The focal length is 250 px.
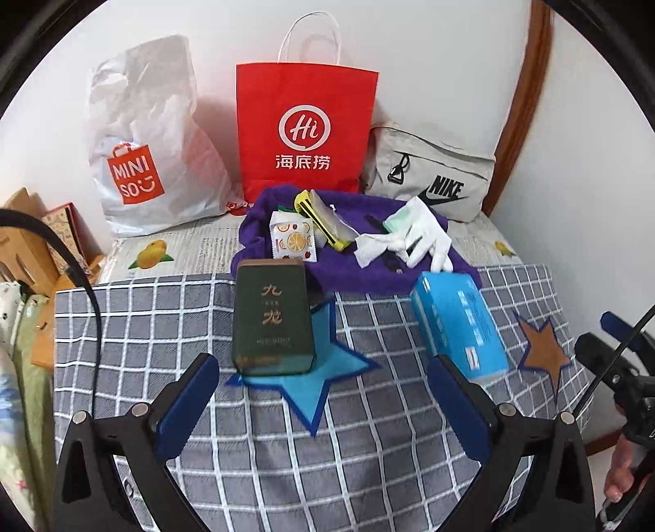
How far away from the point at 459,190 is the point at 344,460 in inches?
21.34

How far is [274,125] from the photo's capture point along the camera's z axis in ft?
1.15

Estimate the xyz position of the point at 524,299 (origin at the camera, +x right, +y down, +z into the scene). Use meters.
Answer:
(0.403, 0.030, 0.385)

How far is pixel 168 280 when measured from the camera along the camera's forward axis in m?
0.30

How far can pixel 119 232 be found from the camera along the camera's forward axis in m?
0.35

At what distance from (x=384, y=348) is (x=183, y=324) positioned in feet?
0.83

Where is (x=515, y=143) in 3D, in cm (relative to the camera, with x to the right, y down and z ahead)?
(58.4, -42.7, 50.4)

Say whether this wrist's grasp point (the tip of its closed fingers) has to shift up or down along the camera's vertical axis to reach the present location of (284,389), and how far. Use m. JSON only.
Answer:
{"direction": "down", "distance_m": 0.080}

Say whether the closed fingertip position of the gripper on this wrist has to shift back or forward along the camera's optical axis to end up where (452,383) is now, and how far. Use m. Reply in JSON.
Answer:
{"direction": "back", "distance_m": 0.047}

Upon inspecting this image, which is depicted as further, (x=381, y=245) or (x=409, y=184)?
(x=409, y=184)

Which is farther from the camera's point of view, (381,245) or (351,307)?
(381,245)

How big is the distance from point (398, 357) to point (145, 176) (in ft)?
1.42

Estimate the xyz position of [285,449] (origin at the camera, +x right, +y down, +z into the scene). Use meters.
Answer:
(-0.038, 0.165, 0.210)

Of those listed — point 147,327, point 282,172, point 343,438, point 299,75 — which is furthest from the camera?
point 282,172

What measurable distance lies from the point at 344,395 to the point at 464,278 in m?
0.23

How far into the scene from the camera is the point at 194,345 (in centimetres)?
26.5

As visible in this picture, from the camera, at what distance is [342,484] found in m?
0.19

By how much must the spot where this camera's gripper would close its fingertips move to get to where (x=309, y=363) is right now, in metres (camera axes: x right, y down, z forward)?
(-0.013, 0.044, 0.113)

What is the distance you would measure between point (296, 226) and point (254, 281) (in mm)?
120

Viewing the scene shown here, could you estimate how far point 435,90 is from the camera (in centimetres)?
43.1

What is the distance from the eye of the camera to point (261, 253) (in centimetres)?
32.8

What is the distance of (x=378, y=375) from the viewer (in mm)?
273

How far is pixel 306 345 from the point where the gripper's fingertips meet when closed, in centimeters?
10.2

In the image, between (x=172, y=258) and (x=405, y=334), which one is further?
(x=172, y=258)

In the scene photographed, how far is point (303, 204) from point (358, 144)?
166 millimetres

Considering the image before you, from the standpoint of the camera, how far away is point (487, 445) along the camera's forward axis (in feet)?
0.17

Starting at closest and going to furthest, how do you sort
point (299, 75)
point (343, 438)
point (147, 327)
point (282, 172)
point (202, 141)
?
point (343, 438)
point (147, 327)
point (299, 75)
point (202, 141)
point (282, 172)
